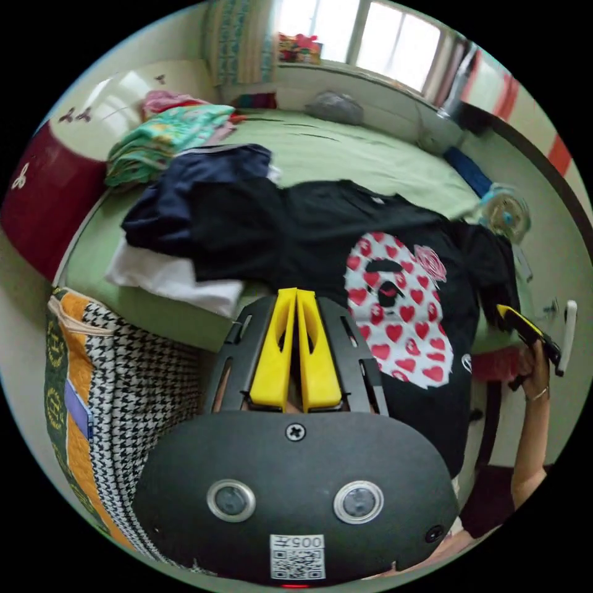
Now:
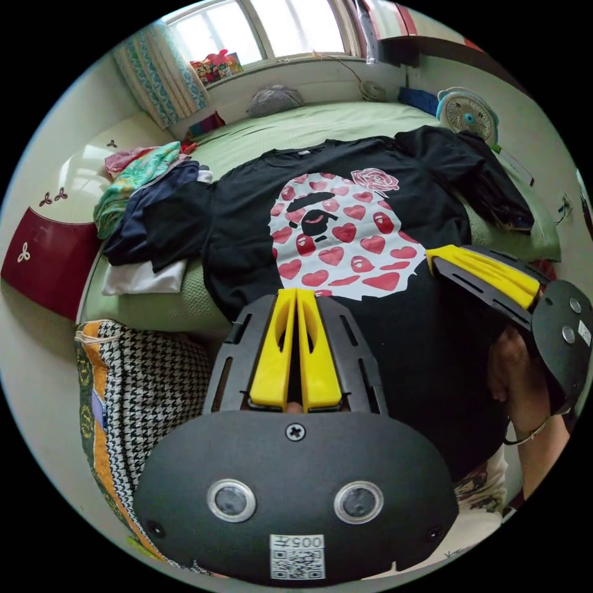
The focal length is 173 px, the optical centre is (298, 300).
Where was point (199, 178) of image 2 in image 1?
[269, 175]
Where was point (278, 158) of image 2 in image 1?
[353, 194]
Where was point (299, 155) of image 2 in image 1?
[373, 201]
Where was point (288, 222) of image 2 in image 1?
[365, 284]
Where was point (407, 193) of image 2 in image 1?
[450, 287]
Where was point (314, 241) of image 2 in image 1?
[384, 313]
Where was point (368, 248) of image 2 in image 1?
[418, 332]
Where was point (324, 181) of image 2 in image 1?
[396, 249]
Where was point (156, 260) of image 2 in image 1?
[201, 265]
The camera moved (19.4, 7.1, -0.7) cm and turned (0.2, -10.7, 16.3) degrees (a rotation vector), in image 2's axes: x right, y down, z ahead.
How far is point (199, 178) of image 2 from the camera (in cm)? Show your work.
Match in image 1: (269, 175)
Lens distortion: too large to triangulate
Depth by eye ≈ 36.6 cm
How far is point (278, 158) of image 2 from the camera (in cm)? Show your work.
Match in image 1: (353, 194)
Lens distortion: too large to triangulate
Depth by eye ≈ 39.6 cm
